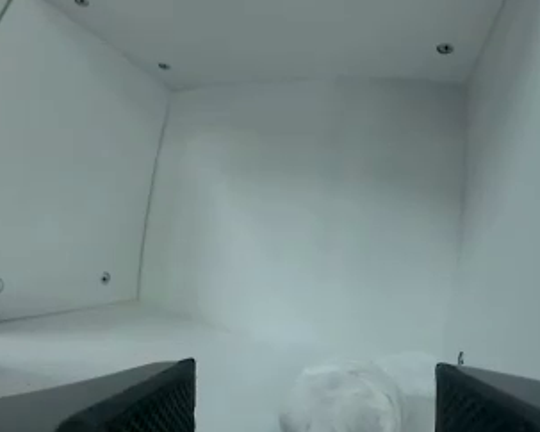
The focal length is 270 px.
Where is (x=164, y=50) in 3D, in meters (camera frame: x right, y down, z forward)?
(-0.124, -0.188, 0.284)

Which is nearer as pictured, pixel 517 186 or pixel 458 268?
pixel 517 186

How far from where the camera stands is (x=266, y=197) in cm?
30.2

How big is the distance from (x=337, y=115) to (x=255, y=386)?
272 millimetres

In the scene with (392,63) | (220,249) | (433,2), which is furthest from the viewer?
(220,249)

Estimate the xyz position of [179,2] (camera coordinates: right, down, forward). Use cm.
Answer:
(-8.6, -18.9, 20.8)

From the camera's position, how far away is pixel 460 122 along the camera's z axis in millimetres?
231

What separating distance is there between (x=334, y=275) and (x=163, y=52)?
314 millimetres

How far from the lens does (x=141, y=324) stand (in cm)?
27.3

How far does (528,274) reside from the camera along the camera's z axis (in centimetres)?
9.9

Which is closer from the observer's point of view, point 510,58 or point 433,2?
point 510,58

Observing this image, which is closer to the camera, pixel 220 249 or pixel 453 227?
pixel 453 227

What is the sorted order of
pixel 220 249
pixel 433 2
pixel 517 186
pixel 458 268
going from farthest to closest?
pixel 220 249
pixel 458 268
pixel 433 2
pixel 517 186

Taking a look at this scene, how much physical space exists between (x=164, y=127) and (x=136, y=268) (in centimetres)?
19.7

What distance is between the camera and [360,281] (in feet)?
0.826

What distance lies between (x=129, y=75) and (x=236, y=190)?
7.84 inches

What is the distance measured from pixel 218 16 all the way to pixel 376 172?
0.213 metres

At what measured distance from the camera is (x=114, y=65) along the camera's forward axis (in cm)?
28.7

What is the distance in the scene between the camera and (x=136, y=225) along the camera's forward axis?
0.351 meters

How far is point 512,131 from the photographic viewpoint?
5.10 inches

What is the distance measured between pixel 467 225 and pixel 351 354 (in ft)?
0.561

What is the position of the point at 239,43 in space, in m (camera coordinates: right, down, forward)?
(-0.035, -0.177, 0.259)

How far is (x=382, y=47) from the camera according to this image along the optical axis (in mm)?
220
